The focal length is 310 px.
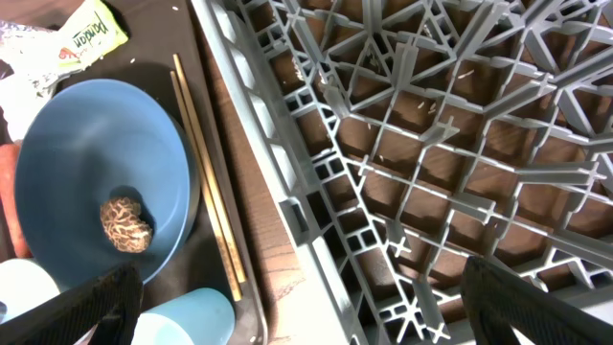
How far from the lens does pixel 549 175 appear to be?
8.63 inches

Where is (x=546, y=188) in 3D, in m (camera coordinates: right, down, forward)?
(0.188, 0.014, 0.239)

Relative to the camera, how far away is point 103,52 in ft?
1.108

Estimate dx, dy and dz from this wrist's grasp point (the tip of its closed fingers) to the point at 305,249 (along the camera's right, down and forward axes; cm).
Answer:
(0.1, 1.3, 9.4)

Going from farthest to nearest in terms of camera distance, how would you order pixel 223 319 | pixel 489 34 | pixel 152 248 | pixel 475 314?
pixel 152 248, pixel 223 319, pixel 489 34, pixel 475 314

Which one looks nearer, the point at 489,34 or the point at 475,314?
the point at 475,314

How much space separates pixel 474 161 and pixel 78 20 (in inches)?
16.28

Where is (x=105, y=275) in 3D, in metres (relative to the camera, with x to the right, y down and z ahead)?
(-0.050, 0.026, 0.077)

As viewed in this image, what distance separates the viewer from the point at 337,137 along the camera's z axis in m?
0.282

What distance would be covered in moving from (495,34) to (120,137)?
1.204ft

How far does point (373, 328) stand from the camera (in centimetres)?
26.2

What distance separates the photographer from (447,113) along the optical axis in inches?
10.04

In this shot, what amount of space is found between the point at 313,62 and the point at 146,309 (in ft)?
0.744

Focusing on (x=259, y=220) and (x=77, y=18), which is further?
(x=77, y=18)

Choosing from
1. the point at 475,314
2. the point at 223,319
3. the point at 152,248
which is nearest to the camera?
the point at 475,314

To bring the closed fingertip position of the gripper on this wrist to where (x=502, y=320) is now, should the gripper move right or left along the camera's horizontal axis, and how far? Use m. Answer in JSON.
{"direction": "right", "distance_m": 0.046}

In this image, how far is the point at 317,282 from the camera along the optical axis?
18.8 cm

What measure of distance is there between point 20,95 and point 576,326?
483mm

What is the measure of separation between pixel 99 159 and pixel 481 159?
374mm

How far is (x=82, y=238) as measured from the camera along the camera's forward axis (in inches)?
13.04

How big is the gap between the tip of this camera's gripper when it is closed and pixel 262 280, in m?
0.222

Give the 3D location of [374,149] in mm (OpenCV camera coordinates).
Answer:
(59, -18, 260)

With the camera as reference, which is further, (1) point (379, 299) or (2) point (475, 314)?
(1) point (379, 299)

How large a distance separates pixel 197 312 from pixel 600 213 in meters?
0.316

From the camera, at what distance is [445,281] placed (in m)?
0.258

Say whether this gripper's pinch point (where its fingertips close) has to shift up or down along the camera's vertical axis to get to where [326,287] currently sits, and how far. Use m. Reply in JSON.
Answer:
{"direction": "down", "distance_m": 0.036}

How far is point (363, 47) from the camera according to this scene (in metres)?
0.270
